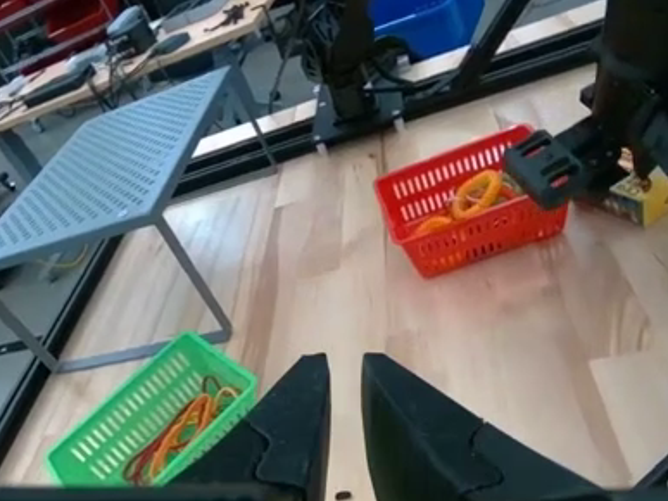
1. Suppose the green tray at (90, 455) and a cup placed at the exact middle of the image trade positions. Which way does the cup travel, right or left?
Left.
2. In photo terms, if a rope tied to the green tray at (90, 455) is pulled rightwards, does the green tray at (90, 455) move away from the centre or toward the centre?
Toward the centre.
